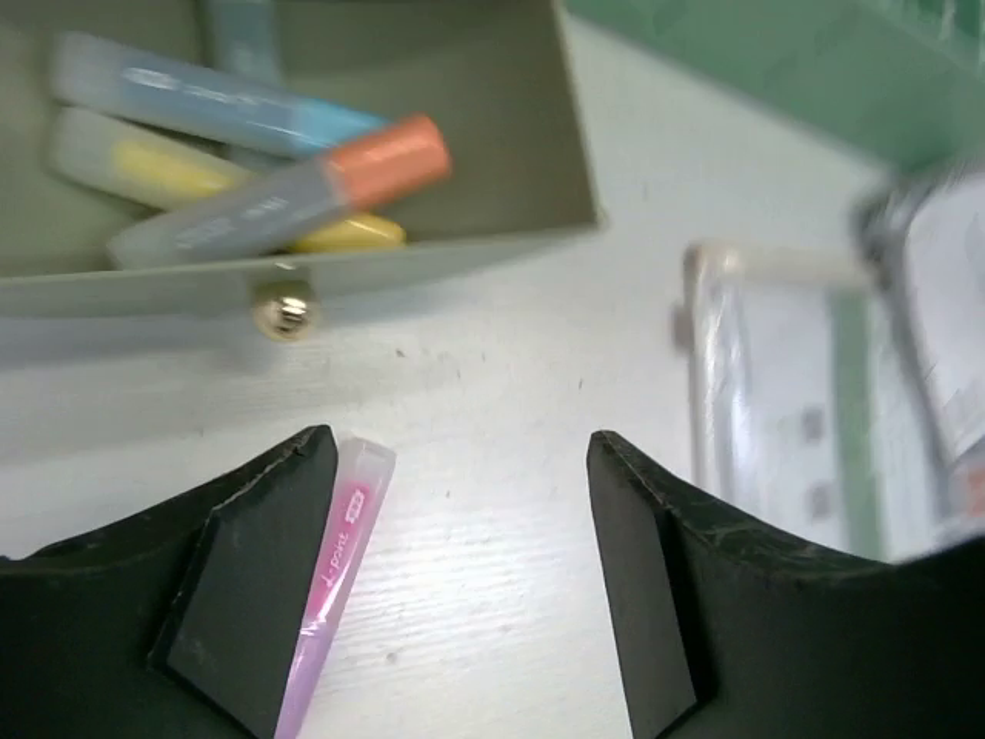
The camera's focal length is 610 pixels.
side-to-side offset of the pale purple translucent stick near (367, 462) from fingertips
About 4.4 cm to the left.
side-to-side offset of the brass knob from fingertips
About 5.9 cm to the left.
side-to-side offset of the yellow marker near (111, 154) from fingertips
About 11.7 cm to the left.
